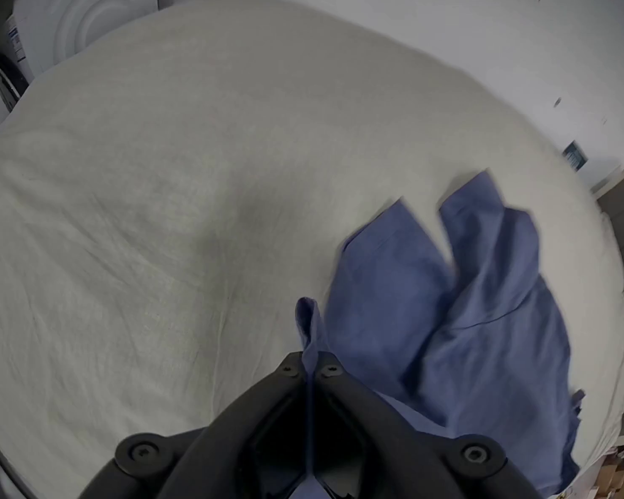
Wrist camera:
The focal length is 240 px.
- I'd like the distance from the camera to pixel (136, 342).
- 12.3 centimeters or so.
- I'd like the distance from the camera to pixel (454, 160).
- 26.8 centimeters or so.
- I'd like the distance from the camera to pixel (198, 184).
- 17.2 centimeters or so.
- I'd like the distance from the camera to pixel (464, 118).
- 34.7 centimeters or so.
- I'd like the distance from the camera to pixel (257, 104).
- 22.0 centimeters or so.
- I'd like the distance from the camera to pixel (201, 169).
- 17.8 centimeters or so.
